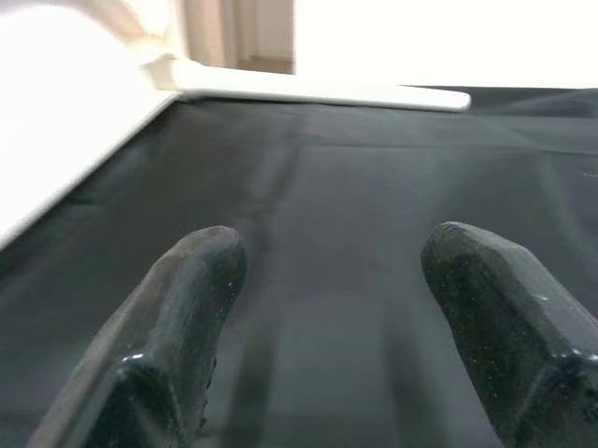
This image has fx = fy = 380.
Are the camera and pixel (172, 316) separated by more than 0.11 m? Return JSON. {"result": false}
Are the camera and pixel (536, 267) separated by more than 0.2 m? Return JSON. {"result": false}
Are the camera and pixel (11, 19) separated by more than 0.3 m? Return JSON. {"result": false}
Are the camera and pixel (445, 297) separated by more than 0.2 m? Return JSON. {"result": false}
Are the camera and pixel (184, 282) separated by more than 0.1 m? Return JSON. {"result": false}
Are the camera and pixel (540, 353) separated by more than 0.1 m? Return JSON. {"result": false}
